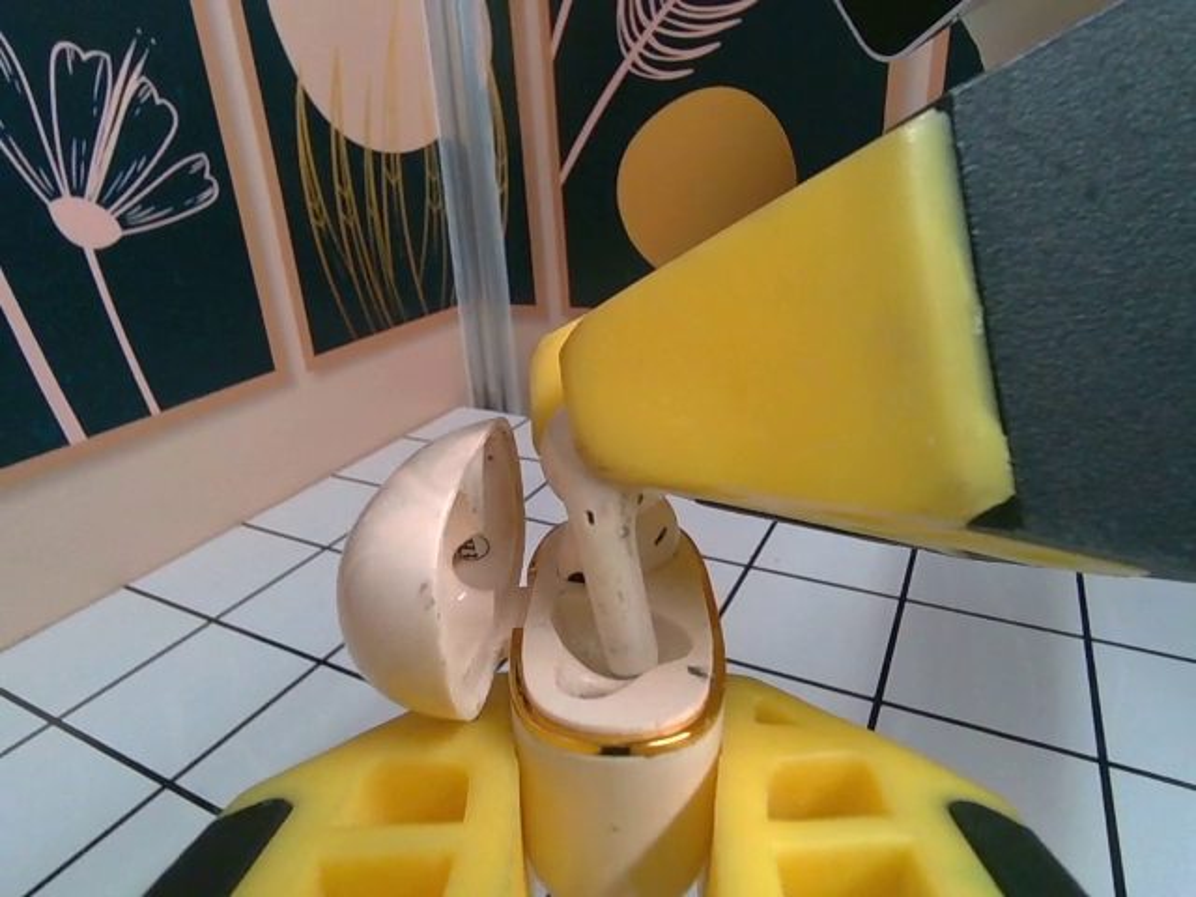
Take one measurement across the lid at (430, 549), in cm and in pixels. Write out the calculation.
Physical size ≈ 2.9 cm
Edges: (428, 445), (435, 714)
Size in pixels = √((435 - 428)² + (714 - 445)²) = 269 px
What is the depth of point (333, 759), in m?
0.069
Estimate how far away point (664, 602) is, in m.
0.083
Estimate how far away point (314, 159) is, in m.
0.626
